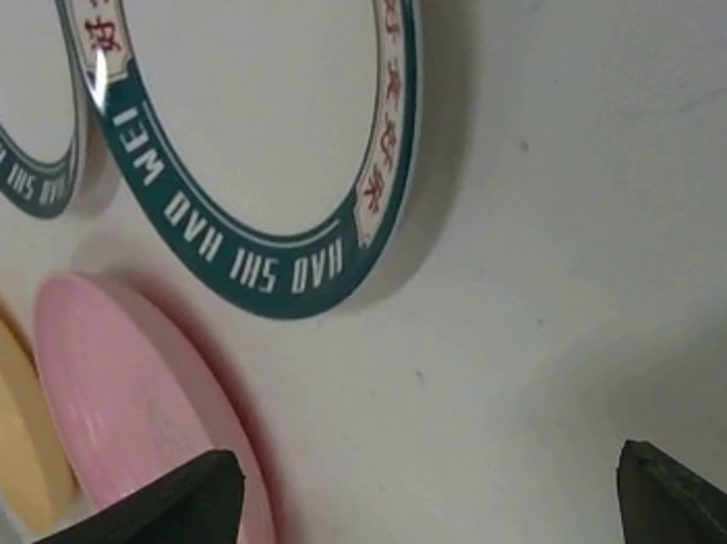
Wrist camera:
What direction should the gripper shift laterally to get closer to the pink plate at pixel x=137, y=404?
left

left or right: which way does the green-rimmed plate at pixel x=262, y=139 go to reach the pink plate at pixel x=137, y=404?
left

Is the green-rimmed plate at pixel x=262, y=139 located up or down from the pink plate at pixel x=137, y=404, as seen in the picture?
up

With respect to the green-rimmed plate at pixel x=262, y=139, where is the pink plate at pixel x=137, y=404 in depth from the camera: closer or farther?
farther

